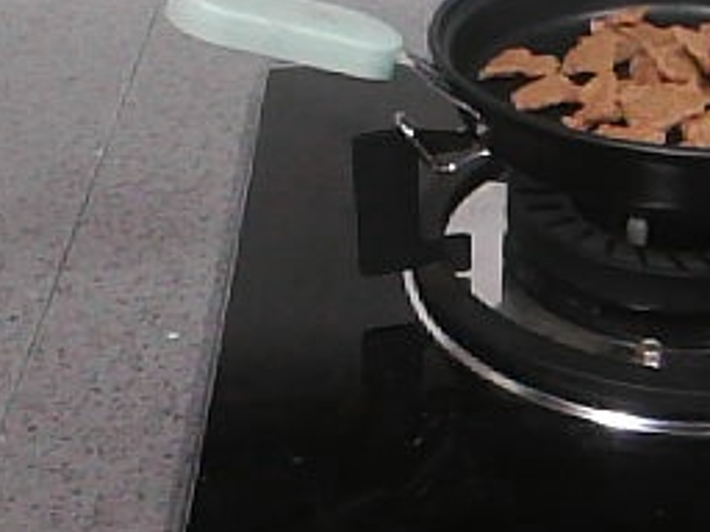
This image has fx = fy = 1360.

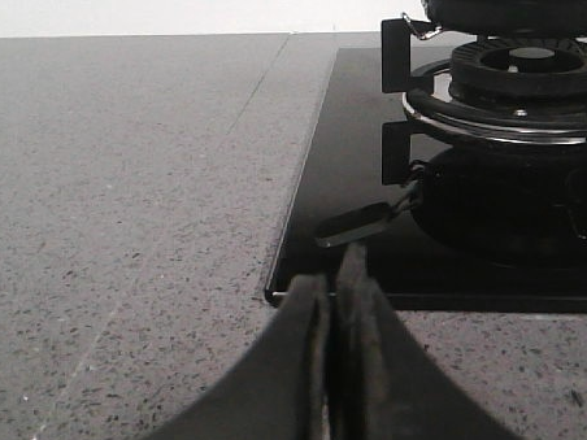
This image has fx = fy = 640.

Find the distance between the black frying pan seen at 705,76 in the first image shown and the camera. approximately 16.2 inches
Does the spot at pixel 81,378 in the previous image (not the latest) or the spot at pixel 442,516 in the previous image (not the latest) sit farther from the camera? the spot at pixel 81,378 in the previous image (not the latest)
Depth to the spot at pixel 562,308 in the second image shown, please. approximately 9.4 inches
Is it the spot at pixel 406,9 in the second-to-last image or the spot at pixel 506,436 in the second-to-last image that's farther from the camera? the spot at pixel 406,9 in the second-to-last image
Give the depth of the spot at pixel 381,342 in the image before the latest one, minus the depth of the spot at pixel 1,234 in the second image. 3.9 inches
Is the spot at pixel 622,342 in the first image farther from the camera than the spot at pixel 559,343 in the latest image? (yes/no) yes
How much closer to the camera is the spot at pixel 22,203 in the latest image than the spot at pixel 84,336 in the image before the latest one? 3.3 inches
